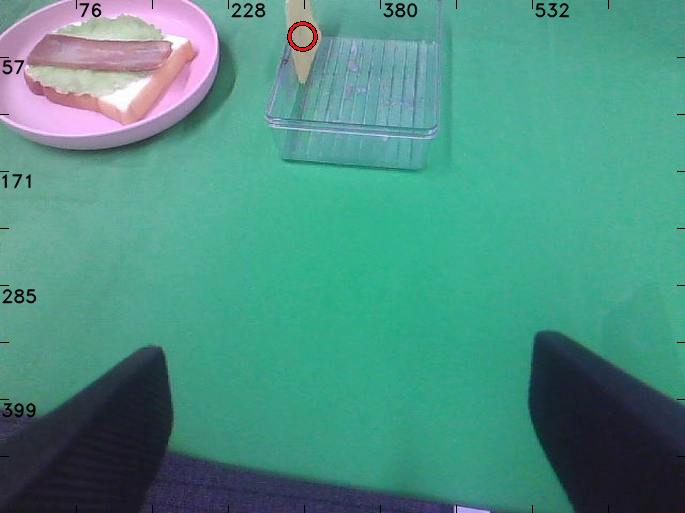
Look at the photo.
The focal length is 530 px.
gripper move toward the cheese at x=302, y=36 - left by 3 cm, up by 7 cm and forward by 42 cm
